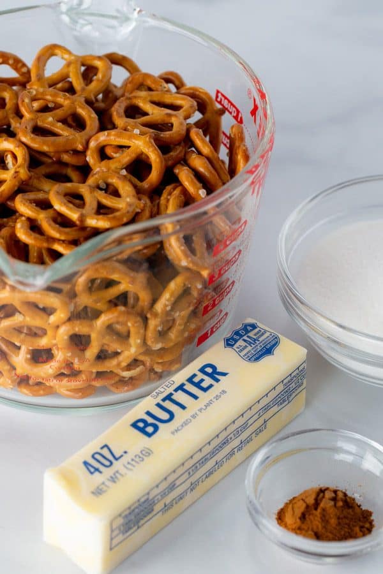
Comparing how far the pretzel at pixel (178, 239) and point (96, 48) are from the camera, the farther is point (96, 48).
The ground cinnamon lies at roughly 60.0 cm from the camera.
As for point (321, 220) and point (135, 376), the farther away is point (321, 220).
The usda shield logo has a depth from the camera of 65.0 cm.
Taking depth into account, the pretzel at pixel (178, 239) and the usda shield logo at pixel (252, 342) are 7.7 cm apart.
